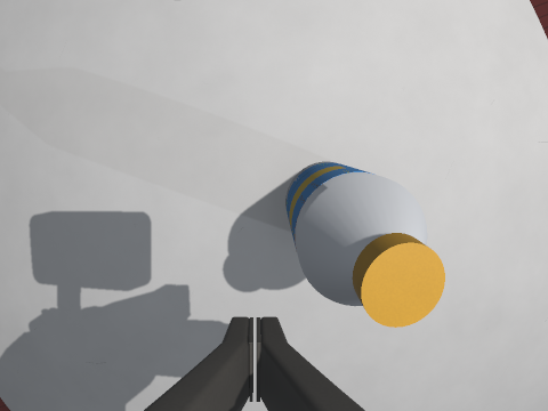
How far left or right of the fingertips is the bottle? 3.6 centimeters to the right
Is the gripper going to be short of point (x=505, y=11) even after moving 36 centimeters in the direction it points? no
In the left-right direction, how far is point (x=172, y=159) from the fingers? 6.4 centimeters to the left
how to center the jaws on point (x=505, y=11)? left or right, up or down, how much 22.8 centimeters to the right, 20.8 centimeters up
